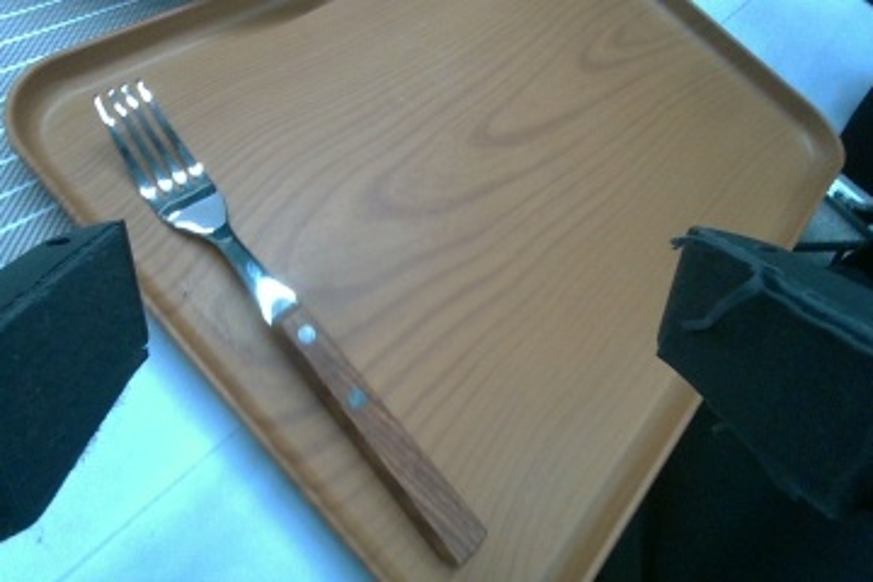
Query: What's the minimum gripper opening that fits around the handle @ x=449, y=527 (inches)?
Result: 0.6 in.
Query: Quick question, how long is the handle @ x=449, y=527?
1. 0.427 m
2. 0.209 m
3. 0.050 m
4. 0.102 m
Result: 4
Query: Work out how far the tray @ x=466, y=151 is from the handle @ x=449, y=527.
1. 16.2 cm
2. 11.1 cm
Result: 1
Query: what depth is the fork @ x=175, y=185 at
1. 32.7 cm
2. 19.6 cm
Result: 2
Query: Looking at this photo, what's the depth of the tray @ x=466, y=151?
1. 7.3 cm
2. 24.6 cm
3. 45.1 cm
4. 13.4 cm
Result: 2
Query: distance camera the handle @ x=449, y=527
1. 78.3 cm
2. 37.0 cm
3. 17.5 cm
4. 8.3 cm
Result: 3
